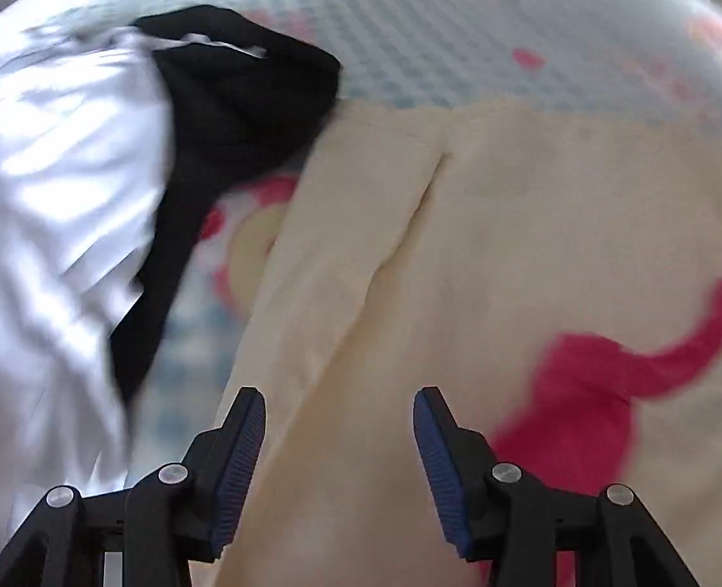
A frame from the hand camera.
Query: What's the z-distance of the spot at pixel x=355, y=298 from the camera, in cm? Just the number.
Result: 17.8
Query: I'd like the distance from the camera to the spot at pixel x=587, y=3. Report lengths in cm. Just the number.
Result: 41.0
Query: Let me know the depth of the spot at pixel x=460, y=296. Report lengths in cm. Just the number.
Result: 18.2
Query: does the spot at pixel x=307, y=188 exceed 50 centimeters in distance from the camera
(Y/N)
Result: N
